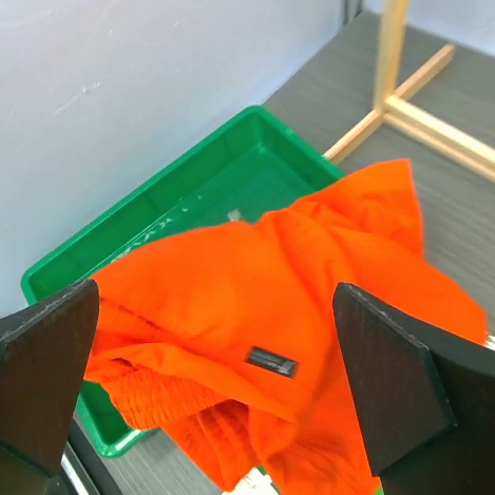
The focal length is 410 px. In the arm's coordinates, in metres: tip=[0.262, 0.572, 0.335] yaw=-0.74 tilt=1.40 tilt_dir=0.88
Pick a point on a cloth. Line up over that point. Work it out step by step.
Cloth: pixel (200, 297)
Where the gripper would land: (281, 389)
Gap right in the picture ≈ -0.058 m
Gap up in the picture ≈ 0.070 m
Picture right, in the arm's axes = (cos(yaw), sin(yaw)) = (cos(-0.74), sin(-0.74)) = (0.738, -0.674)
Picture up, in the arm's axes = (-sin(yaw), cos(yaw)) = (0.674, 0.738)
Move = gap right · picture right + gap up · picture up = -0.058 · (0.738, -0.674) + 0.070 · (0.674, 0.738) = (0.004, 0.091) m
Goal = tip + move = (0.262, 0.572) + (0.004, 0.091) = (0.266, 0.663) m
Length of the move = √(0.004² + 0.091²) = 0.091 m
Lined up before the move (within 0.02 m)? 0.091 ≥ 0.02, so no
